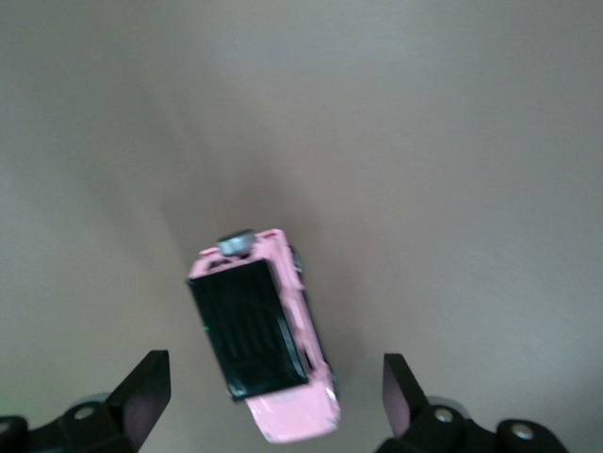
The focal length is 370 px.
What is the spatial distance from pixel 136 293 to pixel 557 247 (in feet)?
0.853

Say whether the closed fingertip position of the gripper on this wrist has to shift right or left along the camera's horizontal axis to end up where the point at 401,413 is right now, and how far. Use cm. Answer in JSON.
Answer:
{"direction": "right", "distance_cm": 4.3}

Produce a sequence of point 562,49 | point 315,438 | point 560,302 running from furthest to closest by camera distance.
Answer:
point 315,438 > point 560,302 > point 562,49

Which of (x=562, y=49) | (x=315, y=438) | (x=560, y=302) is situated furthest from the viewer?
(x=315, y=438)

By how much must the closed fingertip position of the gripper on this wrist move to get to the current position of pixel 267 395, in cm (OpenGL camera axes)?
(-0.8, -2.7, -2.4)

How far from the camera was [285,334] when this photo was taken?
0.182 metres

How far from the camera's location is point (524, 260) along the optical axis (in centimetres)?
21.4

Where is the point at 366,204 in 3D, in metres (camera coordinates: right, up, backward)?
(0.037, 0.014, -0.215)

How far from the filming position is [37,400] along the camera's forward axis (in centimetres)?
25.5

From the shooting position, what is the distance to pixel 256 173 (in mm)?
216

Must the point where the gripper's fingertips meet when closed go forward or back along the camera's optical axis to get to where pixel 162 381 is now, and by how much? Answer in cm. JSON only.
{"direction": "back", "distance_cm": 1.8}

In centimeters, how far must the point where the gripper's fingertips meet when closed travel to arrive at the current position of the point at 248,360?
2.8

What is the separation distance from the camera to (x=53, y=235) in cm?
23.2

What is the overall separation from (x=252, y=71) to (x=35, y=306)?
210 millimetres

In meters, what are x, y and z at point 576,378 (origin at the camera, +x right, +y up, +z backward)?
(0.169, -0.094, -0.225)

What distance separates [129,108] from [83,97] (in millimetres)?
29

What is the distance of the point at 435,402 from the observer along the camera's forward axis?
0.234 meters

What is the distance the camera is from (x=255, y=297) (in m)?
0.179

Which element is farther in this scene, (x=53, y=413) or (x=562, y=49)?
(x=53, y=413)

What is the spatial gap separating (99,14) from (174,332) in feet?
0.642

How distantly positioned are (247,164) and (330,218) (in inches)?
2.30

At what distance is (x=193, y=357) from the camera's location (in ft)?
0.789

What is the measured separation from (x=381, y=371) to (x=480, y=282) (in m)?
0.083

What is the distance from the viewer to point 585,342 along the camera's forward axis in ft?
0.722

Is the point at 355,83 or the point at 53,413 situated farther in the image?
the point at 53,413

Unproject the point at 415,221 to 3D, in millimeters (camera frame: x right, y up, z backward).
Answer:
(65, 4, -214)
